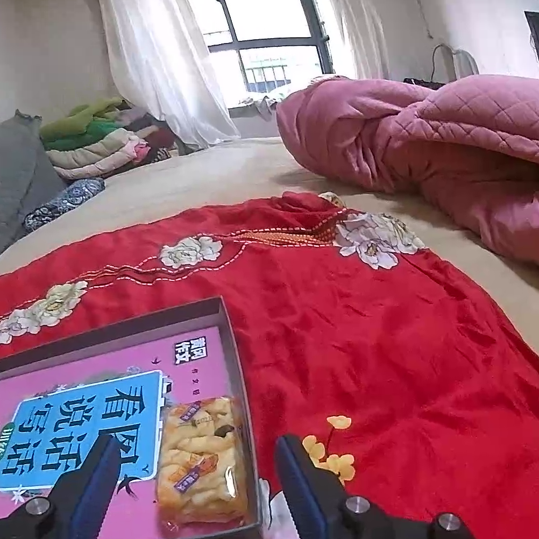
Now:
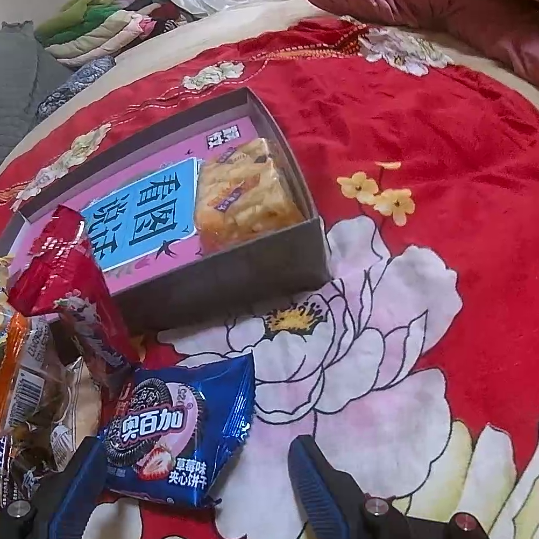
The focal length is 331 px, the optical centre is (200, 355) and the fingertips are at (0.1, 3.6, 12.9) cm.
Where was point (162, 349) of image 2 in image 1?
out of view
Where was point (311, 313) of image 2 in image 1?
out of view
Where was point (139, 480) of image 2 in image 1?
out of view
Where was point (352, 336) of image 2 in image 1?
out of view
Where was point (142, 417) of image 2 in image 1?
out of view
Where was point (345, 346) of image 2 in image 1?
out of view
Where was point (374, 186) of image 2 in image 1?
[321, 451]
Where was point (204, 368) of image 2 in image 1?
out of view
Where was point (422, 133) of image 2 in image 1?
[380, 378]
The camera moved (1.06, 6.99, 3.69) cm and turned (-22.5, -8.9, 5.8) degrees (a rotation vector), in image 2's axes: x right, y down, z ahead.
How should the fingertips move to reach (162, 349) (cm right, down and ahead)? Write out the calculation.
Match in image 1: out of view, so can't triangulate
Estimated depth ≈ 16.9 cm
Right of the camera = (x - centre x) · depth / focal length = (162 - 200) · 16.9 / 331 = -1.9 cm
Down from the camera = (y - centre y) · depth / focal length = (349 - 355) · 16.9 / 331 = -0.3 cm
Offset = (right, down, depth) - fingertips = (-1.9, -0.3, 16.9) - (0.1, 3.6, 12.9) = (-2.0, -3.9, 4.0) cm
Between the fingers? no
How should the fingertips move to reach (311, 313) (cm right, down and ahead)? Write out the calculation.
Match in image 1: out of view, so can't triangulate
Estimated depth ≈ 13.8 cm
Right of the camera ≈ 4.9 cm
Down from the camera ≈ -1.8 cm
Offset = (right, down, depth) - fingertips = (4.9, -1.8, 13.8) - (0.1, 3.6, 12.9) = (4.8, -5.4, 0.9) cm
Between the fingers? no
